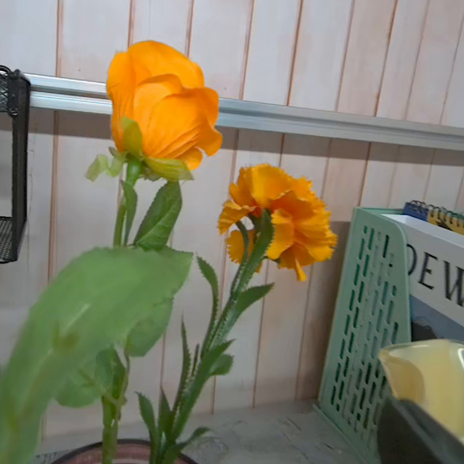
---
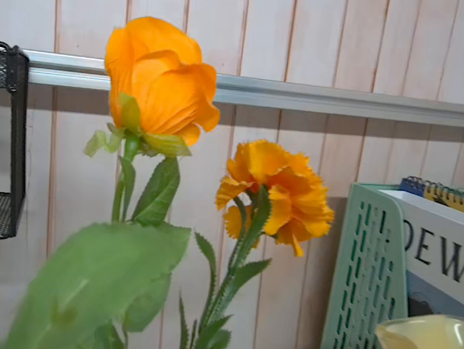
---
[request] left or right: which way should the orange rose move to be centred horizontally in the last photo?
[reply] Right.
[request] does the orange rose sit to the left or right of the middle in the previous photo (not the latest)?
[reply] Left.
